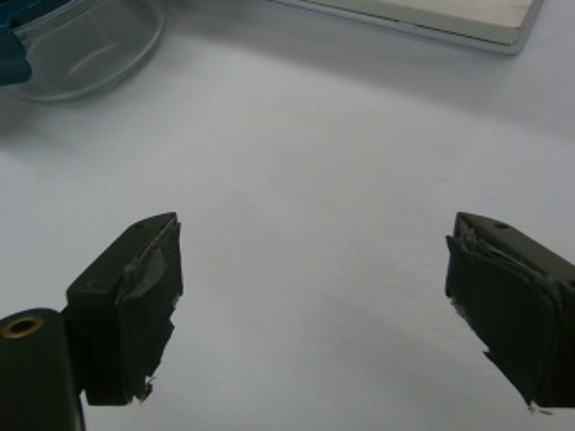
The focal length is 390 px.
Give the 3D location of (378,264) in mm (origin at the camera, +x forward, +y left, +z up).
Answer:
(162, -37, -20)

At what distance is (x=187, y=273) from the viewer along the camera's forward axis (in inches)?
6.83

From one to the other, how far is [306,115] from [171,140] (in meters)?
0.074

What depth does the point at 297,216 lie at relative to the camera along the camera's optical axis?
0.179 m

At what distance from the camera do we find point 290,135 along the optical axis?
201 mm

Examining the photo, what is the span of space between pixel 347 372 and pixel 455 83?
5.92 inches

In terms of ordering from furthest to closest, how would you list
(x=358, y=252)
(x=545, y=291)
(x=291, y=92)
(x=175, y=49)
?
1. (x=175, y=49)
2. (x=291, y=92)
3. (x=358, y=252)
4. (x=545, y=291)

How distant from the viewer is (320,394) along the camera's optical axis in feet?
0.469

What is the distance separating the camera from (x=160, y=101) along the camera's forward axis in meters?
0.227

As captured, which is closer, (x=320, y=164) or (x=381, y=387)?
(x=381, y=387)

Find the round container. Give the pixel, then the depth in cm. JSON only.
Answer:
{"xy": [44, 45], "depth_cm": 18.9}

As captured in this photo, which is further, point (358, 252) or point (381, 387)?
point (358, 252)

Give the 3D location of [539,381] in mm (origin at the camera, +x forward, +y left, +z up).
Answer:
(70, -45, -30)

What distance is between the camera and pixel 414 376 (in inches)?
5.55

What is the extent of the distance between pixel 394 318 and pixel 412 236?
0.036m

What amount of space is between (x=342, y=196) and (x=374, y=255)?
0.032 m

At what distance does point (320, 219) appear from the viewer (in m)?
0.176

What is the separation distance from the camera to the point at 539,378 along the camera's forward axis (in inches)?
2.76
